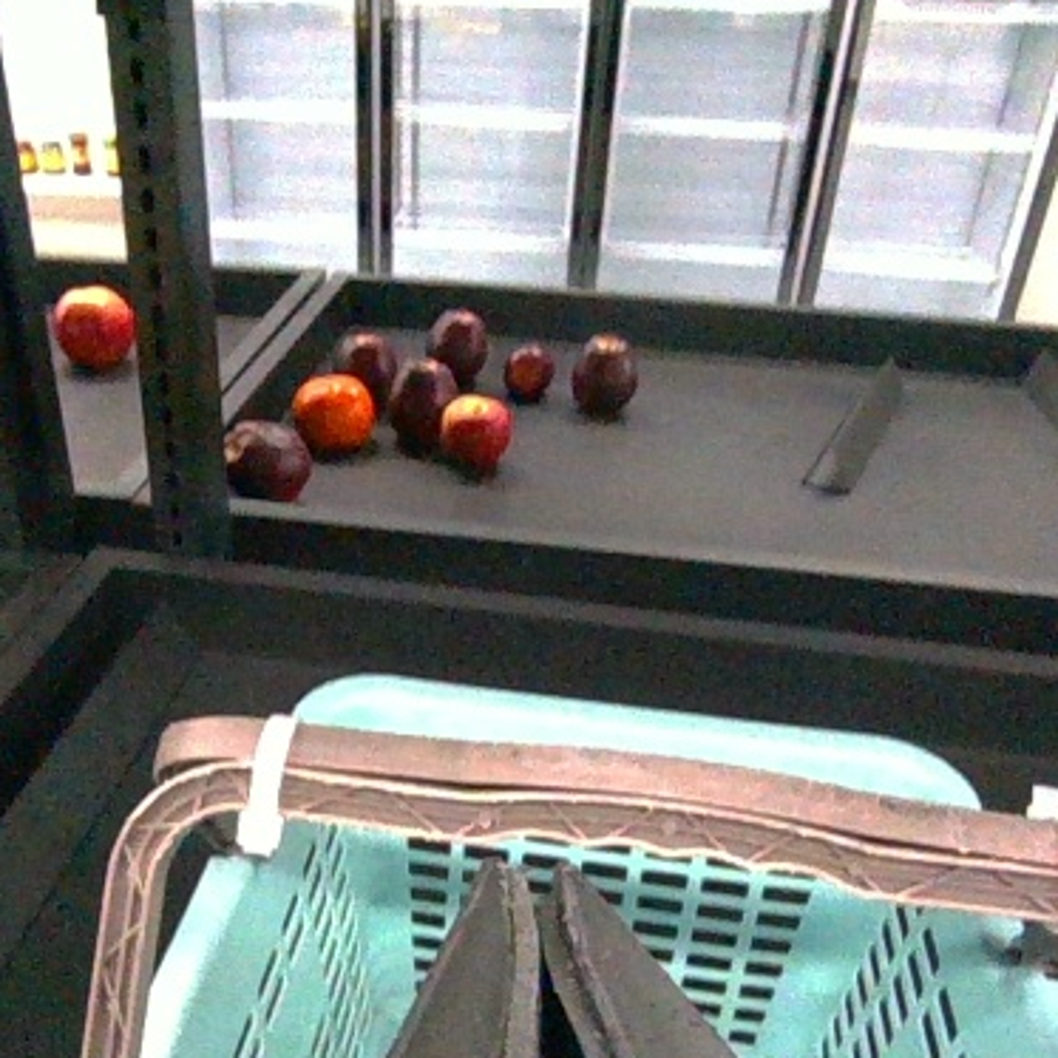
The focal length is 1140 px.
Q1. Estimate the apple located at [477, 424]'s real width, not how big it looks in the image.
A1. 0.074 meters

Q2. What's the depth of the apple located at [477, 424] in this frame?
A2. 1.162 meters

